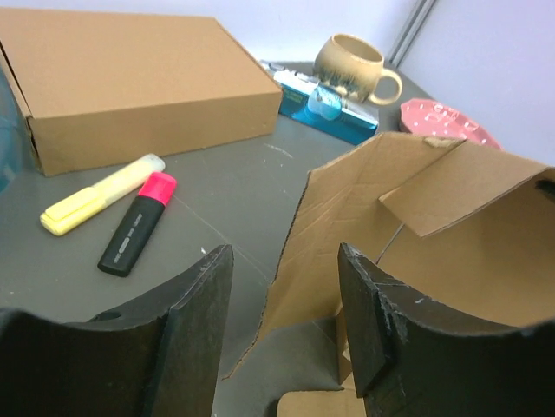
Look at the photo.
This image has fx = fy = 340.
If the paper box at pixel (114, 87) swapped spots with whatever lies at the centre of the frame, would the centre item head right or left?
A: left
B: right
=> A
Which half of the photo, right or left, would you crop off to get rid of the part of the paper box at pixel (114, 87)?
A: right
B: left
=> B
